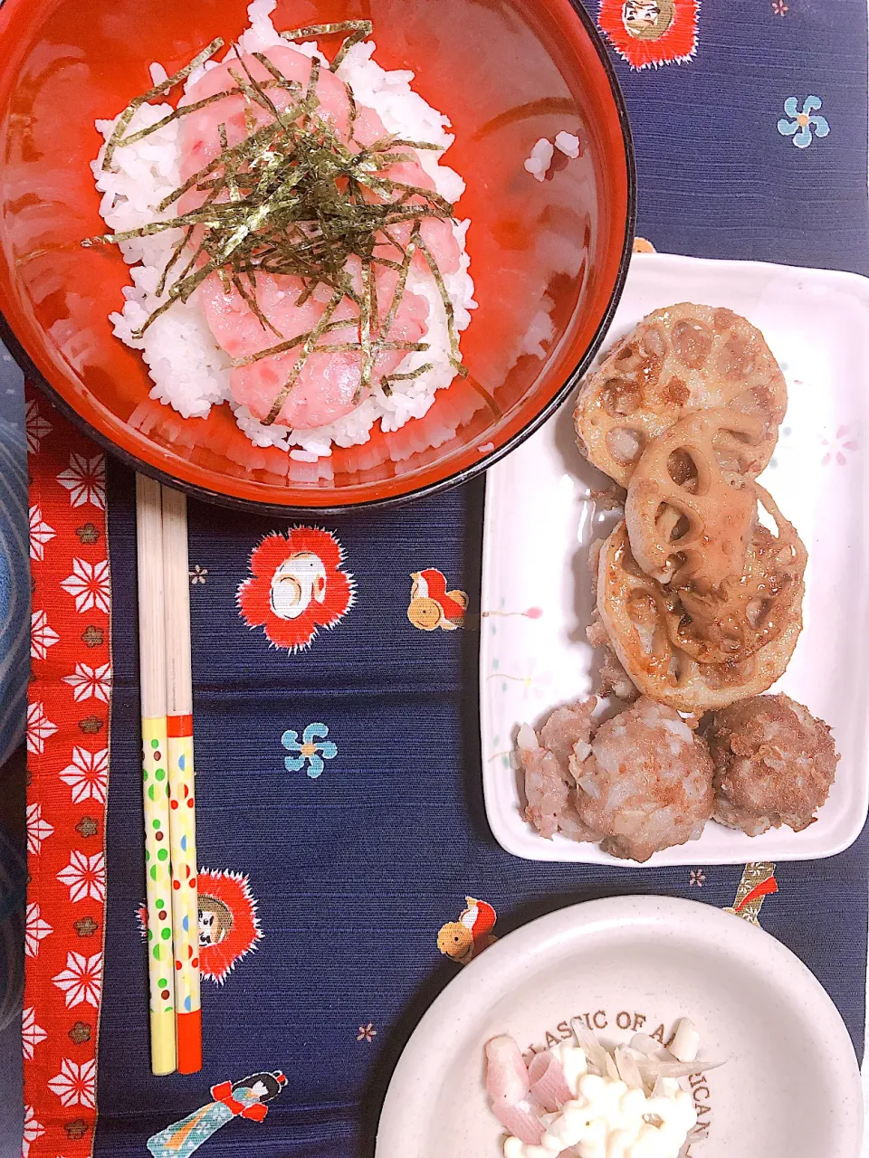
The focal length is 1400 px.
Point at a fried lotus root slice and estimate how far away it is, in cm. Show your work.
Pixel: (678, 385)
Edge pixels: (574, 421), (770, 355)
Size in pixels = √((770 - 574)² + (421 - 355)²) = 207 px
Real size ≈ 6.0 cm
Distance = focal length × real size / size in pixels = 1400 × 6.0 / 207 = 40.6 cm
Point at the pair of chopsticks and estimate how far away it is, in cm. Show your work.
Pixel: (168, 781)
Edge pixels: (159, 484), (182, 1072)
Size in pixels = √((182 - 159)² + (1072 - 484)²) = 588 px
Real size ≈ 17.2 cm
Distance = focal length × real size / size in pixels = 1400 × 17.2 / 588 = 41.0 cm
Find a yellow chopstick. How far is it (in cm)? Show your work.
Pixel: (154, 776)
Edge pixels: (140, 475), (164, 1072)
Size in pixels = √((164 - 140)² + (1072 - 475)²) = 597 px
Real size ≈ 17.5 cm
Distance = focal length × real size / size in pixels = 1400 × 17.5 / 597 = 41.0 cm
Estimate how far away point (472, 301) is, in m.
0.38
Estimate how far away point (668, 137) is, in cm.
42.5
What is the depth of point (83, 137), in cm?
36.3
